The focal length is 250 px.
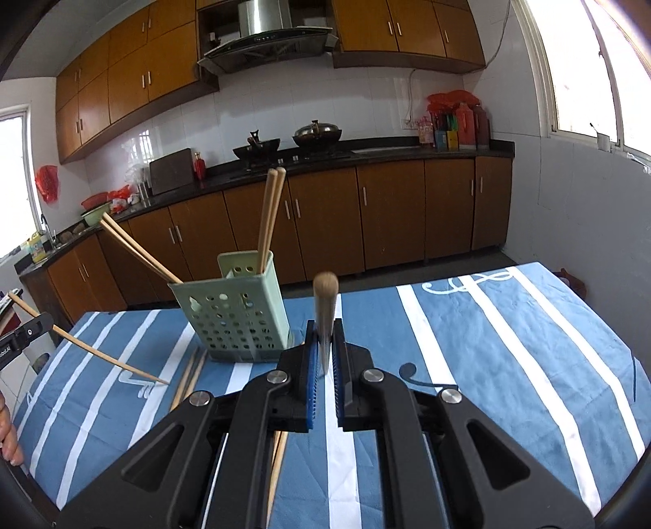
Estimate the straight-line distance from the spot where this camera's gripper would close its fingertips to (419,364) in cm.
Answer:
21.9

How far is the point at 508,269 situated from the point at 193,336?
2.092ft

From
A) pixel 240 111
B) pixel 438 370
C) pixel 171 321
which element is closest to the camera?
pixel 438 370

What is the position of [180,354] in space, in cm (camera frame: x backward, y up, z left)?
(-34.5, -14.8, 23.8)

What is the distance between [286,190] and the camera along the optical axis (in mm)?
1322

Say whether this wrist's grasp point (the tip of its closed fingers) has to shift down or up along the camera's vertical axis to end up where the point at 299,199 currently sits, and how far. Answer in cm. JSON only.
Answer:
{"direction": "up", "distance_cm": 39.5}

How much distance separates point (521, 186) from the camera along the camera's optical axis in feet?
4.196

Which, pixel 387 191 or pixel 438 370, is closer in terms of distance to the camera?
pixel 438 370

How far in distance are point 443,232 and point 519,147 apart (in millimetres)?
858

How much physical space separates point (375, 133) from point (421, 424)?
6.501 feet

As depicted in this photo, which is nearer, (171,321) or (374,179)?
(171,321)

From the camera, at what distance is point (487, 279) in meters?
0.421

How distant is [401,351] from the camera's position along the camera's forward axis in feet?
1.026

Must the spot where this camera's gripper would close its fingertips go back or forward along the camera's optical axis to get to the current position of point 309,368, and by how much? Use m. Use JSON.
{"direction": "back", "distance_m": 0.043}

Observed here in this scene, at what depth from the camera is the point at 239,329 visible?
0.985 feet

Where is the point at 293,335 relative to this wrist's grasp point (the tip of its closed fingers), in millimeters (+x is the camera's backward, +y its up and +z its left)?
(-235, -71, 49)

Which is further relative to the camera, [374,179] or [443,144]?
[443,144]

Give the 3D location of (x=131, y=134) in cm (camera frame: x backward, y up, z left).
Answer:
(-147.6, 113.1, 170.0)

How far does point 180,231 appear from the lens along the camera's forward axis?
1357 millimetres

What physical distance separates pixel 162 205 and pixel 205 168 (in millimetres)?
567

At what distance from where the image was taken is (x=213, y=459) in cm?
5.4

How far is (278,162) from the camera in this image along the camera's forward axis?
1.431m

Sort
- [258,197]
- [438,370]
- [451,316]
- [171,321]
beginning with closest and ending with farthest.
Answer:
1. [438,370]
2. [451,316]
3. [171,321]
4. [258,197]

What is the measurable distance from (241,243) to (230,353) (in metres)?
1.199

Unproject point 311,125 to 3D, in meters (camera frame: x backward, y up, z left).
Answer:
(-1.363, 0.840, 0.087)

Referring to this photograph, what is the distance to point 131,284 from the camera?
1490 mm
